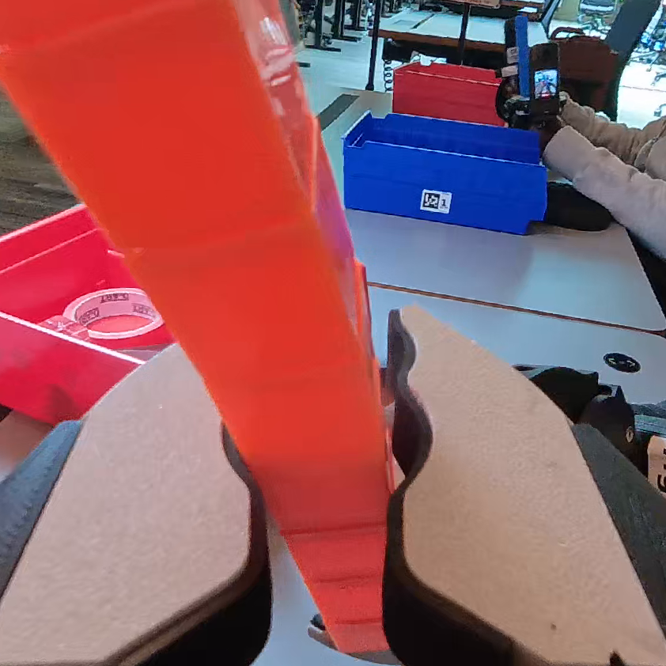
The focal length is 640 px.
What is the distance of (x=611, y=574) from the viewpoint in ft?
0.233

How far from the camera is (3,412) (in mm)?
499

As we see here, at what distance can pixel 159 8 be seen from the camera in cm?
5.1

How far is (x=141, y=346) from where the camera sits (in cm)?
56.9

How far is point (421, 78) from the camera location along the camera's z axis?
1.468 metres

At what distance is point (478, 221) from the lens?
923 millimetres

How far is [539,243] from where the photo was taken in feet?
2.959

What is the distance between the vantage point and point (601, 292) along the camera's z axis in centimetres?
77.9

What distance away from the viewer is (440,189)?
0.908 m
